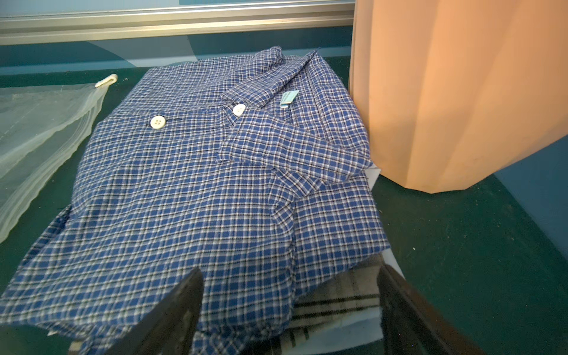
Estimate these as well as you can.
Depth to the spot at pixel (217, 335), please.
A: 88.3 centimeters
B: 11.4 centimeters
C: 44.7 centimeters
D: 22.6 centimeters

B

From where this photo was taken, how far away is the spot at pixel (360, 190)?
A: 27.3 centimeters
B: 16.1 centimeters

B

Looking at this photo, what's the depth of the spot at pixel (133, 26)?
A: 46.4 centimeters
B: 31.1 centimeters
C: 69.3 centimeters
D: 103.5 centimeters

B

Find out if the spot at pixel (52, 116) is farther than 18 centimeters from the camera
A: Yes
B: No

A

